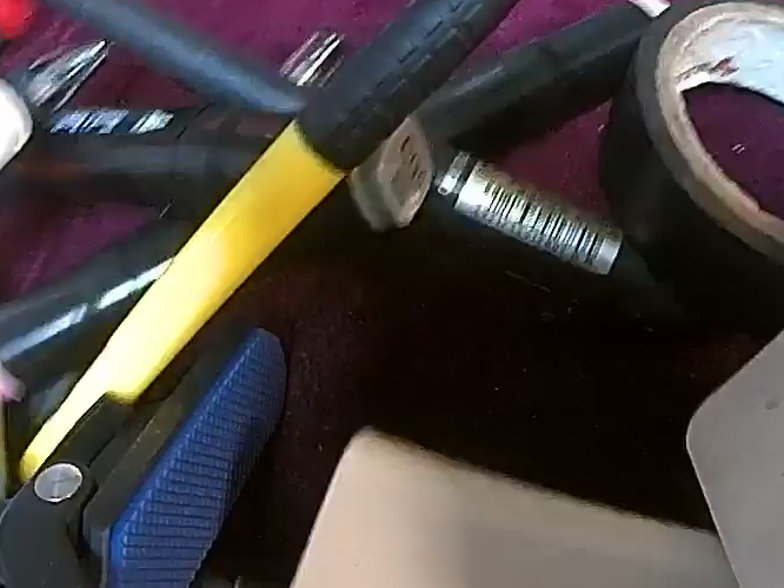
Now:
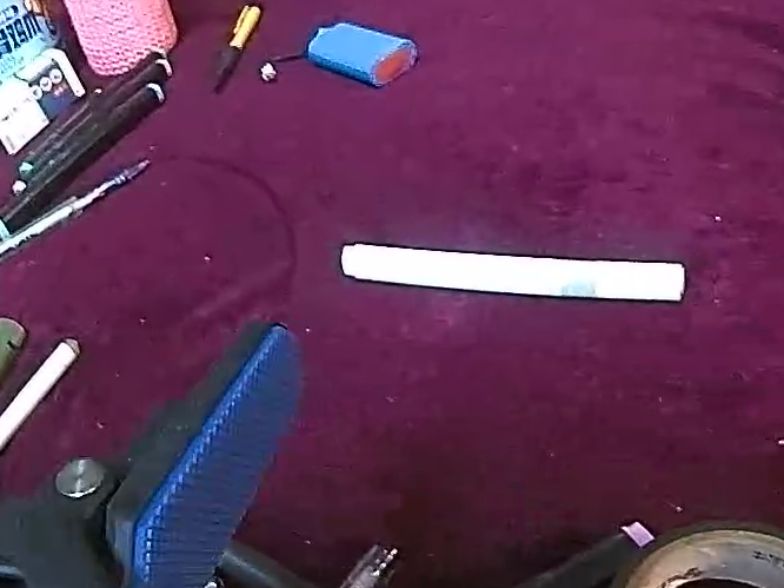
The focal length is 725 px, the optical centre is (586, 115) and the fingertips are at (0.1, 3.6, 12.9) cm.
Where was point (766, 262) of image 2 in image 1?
out of view
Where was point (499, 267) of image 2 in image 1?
out of view
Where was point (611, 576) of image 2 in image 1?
[634, 42]
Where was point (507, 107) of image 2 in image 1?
out of view
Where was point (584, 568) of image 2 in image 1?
[591, 35]
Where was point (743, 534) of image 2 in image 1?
out of view
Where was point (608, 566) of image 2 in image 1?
[622, 35]
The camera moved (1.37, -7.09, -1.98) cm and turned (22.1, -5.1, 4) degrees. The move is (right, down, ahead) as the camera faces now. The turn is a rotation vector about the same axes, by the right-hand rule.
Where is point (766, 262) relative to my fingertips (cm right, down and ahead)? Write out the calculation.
In image 1: out of view, so can't triangulate
Estimated depth ≈ 24.6 cm
Right of the camera ≈ 6.4 cm
Down from the camera ≈ 5.1 cm
From the fingertips = (right, down, depth) - fingertips = (6.4, 5.1, 24.6) - (0.1, 3.6, 12.9) = (6.3, 1.5, 11.7) cm
Would the fingertips close on that exact spot? no
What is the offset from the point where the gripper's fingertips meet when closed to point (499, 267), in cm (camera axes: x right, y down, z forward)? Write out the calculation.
In image 1: out of view, so can't triangulate
Estimated depth ≈ 25.8 cm
Right of the camera = (x - centre x) · depth / focal length = (499 - 586) · 25.8 / 725 = -3.1 cm
Down from the camera = (y - centre y) · depth / focal length = (267 - 115) · 25.8 / 725 = 5.4 cm
From the fingertips = (right, down, depth) - fingertips = (-3.1, 5.4, 25.8) - (0.1, 3.6, 12.9) = (-3.2, 1.8, 12.9) cm
Would the fingertips close on that exact spot? no
